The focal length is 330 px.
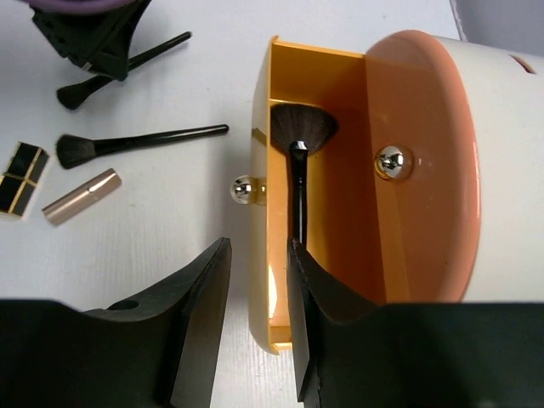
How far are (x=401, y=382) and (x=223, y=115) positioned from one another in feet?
1.354

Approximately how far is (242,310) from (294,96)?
0.747 ft

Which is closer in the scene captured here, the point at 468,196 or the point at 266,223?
the point at 468,196

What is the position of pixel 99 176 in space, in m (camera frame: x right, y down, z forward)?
(-0.191, -0.036, 0.365)

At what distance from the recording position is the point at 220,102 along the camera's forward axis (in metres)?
0.418

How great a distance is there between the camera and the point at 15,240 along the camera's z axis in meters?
0.337

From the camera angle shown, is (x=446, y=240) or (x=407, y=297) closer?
(x=446, y=240)

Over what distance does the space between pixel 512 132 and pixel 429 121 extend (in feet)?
0.129

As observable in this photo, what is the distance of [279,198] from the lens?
0.966 feet

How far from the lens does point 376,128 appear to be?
0.234 metres

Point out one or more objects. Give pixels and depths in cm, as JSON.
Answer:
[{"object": "drawer", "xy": [340, 238], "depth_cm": 29.7}, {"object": "fan brush", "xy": [302, 136], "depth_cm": 29.8}]

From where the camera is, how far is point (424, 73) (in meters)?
0.187

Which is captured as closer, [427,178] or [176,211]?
[427,178]

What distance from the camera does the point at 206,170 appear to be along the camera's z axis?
0.393 m

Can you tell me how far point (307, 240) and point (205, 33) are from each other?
1.061ft

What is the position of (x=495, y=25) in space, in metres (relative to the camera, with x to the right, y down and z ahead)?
(0.338, -0.279, 0.500)

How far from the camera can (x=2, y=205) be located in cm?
32.2

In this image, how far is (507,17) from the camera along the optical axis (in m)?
0.480
